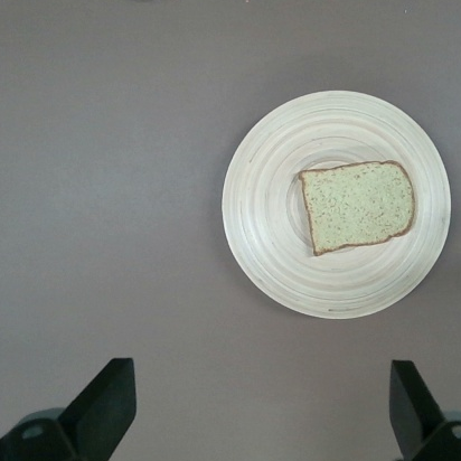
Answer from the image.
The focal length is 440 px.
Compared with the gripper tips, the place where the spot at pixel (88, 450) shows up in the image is lower.
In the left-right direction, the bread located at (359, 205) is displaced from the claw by 103 millimeters to the right.
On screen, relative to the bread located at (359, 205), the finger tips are lower.
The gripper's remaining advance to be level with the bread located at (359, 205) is 423 millimeters.
